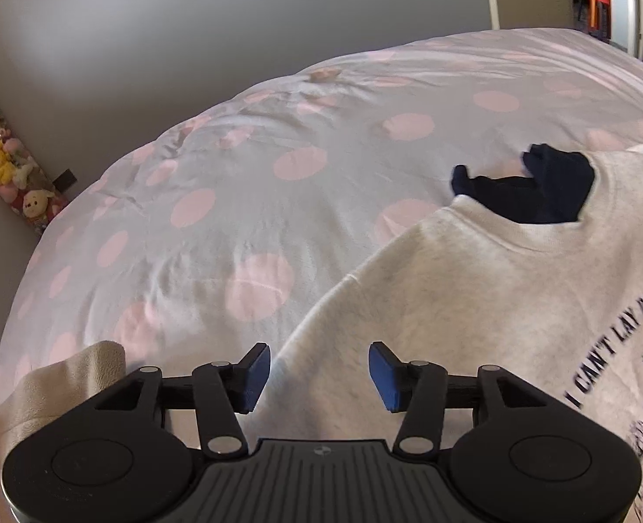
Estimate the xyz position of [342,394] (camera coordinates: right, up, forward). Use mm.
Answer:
(12, -79, 183)

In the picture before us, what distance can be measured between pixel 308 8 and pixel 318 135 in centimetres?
110.6

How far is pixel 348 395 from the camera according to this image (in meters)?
0.182

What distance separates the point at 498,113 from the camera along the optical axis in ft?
1.202

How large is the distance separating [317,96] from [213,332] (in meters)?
0.444

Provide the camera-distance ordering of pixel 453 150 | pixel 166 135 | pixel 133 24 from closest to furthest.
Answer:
1. pixel 453 150
2. pixel 166 135
3. pixel 133 24

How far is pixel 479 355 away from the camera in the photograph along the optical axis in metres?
0.187

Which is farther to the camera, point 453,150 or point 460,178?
point 453,150

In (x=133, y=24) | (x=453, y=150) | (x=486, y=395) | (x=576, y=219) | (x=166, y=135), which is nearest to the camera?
(x=486, y=395)

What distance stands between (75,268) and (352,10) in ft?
4.613

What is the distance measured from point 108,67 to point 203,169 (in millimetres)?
1168

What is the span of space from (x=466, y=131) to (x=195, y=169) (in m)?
0.400

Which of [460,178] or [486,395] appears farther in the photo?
[460,178]

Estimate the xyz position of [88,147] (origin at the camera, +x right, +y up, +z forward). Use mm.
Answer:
(-1157, 577, 1244)

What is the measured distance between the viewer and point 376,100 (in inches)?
18.26

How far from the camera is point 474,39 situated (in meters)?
0.582

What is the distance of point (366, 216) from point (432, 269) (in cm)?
10.9

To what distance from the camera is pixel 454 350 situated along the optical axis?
192 mm

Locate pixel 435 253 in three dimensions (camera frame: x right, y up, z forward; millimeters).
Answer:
(81, 6, 222)

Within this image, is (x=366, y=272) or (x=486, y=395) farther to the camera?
(x=366, y=272)

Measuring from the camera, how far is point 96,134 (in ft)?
3.979

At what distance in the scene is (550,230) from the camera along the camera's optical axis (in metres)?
0.206

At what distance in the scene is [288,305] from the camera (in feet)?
0.883
